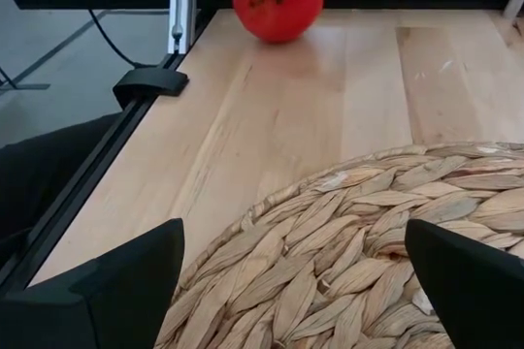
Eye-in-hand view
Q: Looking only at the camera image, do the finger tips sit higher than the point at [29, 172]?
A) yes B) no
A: B)
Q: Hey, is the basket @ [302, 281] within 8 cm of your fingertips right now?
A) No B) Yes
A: B)
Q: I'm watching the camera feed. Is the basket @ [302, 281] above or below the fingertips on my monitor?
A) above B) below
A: B)
